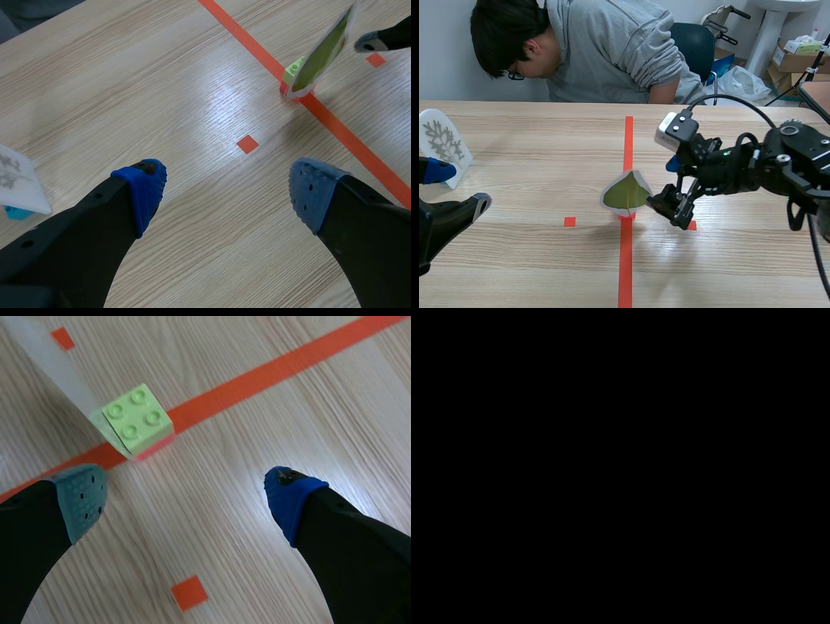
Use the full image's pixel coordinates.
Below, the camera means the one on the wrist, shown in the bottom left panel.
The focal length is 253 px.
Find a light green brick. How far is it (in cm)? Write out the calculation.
Location: (136, 418)
Edge pixels: (122, 395), (154, 443)
Size in the image = sqrt((154 - 122)^2 + (443 - 395)^2) = 58 px
Actual size ≈ 3.5 cm
Distance = focal length * actual size / size in the image = 253 * 3.5 / 58 = 15.3 cm
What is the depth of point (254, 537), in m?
0.186
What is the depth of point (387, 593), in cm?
6.2
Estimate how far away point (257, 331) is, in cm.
21.4
